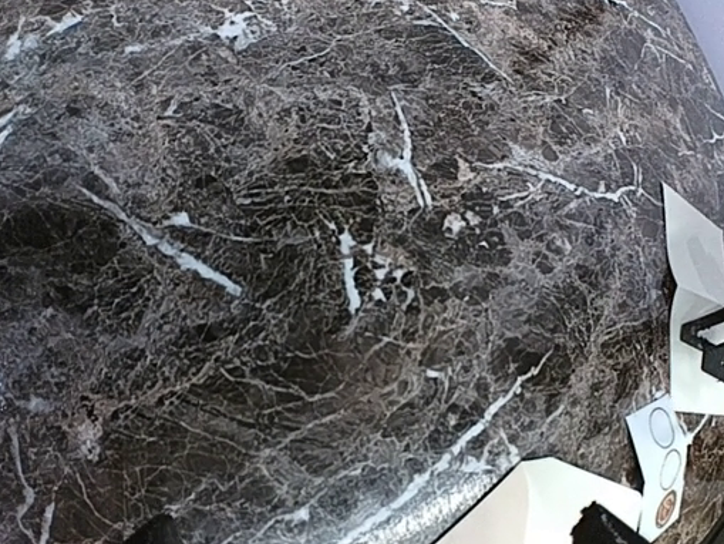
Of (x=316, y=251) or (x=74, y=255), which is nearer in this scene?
(x=74, y=255)

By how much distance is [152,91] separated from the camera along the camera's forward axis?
0.677 feet

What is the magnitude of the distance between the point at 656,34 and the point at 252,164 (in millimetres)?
546

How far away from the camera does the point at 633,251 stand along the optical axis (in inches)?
13.39

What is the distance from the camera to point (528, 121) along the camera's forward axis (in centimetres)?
31.4

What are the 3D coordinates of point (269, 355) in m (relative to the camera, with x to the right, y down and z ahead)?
(-0.040, 0.036, 0.206)

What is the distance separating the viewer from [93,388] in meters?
0.17

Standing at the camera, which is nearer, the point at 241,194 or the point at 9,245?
the point at 9,245

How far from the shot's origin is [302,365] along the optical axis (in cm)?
21.1

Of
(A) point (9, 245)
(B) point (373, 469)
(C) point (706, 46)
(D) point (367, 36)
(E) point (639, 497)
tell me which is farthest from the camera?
(C) point (706, 46)

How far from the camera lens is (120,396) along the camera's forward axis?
0.17 metres

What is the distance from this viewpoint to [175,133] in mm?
208

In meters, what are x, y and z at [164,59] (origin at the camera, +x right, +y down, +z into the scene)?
(-0.097, -0.105, 0.212)

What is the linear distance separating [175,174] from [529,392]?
8.67 inches

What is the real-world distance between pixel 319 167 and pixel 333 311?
71 mm

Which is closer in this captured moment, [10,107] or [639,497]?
[10,107]

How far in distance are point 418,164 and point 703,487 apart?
38.4cm

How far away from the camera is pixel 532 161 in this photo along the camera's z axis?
0.31 meters

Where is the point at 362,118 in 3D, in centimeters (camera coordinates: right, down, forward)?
(0.0, -8.2, 25.3)

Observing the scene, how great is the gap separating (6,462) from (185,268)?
0.370 feet

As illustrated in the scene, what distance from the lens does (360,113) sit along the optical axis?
0.833 feet

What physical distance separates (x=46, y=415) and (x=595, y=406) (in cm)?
30.8

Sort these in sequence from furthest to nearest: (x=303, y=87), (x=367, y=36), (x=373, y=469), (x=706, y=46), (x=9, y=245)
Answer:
(x=706, y=46)
(x=367, y=36)
(x=303, y=87)
(x=373, y=469)
(x=9, y=245)
